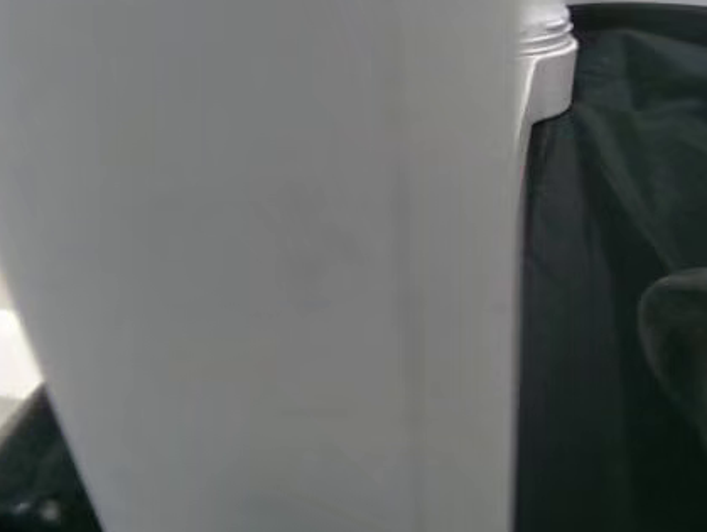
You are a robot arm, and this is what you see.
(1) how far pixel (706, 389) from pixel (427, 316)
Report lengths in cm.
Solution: about 4.1 centimeters
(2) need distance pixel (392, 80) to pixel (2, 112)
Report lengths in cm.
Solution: about 2.9 centimeters
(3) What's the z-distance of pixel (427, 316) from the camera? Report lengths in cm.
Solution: about 6.0 centimeters
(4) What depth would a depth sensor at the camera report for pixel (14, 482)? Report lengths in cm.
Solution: about 6.1 centimeters
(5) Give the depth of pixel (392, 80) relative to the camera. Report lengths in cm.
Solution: about 5.2 centimeters
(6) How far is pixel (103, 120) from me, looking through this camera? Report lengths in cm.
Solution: about 5.0 centimeters
